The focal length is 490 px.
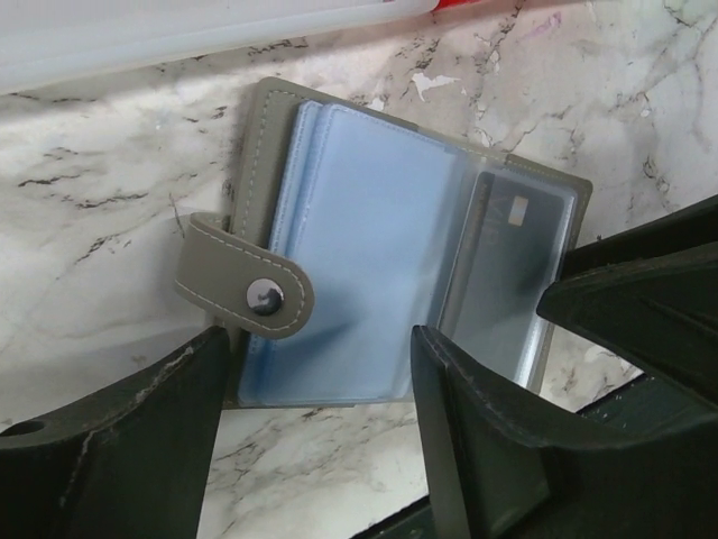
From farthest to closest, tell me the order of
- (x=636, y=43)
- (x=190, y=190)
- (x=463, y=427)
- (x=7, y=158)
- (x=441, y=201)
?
(x=636, y=43)
(x=441, y=201)
(x=190, y=190)
(x=7, y=158)
(x=463, y=427)

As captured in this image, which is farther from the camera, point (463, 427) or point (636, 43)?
point (636, 43)

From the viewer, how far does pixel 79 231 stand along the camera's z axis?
12.6cm

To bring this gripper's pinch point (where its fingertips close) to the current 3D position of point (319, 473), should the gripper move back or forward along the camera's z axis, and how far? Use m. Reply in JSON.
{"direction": "forward", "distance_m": 0.038}

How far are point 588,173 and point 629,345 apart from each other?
8.6 cm

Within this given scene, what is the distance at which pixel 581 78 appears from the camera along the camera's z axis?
209 millimetres

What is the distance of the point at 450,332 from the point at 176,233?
10.7 centimetres

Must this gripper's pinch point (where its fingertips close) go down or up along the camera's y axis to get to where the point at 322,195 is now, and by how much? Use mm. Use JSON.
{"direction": "up", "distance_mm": 43}

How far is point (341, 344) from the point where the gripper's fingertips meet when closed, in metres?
0.02

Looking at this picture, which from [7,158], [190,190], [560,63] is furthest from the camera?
[560,63]

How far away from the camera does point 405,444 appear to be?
8.13 inches

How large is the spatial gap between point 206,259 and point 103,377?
0.05 metres

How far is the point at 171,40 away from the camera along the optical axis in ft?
0.33

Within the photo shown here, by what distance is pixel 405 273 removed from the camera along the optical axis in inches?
6.72

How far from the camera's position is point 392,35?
160mm

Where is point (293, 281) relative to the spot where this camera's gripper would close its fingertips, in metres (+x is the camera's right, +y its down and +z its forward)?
(-0.005, -0.018, -0.024)

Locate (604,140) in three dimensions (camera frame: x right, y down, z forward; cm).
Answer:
(11.2, -5.9, 22.5)

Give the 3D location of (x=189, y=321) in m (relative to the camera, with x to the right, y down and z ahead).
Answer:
(-0.052, 0.016, 0.147)

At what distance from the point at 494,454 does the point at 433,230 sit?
0.359 ft

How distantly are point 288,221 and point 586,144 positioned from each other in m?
0.15

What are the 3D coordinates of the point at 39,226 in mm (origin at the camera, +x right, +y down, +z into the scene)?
(-82, -11, 121)

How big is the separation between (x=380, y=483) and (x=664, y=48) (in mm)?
239

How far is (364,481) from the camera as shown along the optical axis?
0.654 ft

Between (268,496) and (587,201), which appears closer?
(268,496)

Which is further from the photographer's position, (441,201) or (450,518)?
(441,201)

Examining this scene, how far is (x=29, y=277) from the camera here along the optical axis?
0.12 metres

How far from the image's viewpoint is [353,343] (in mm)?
167
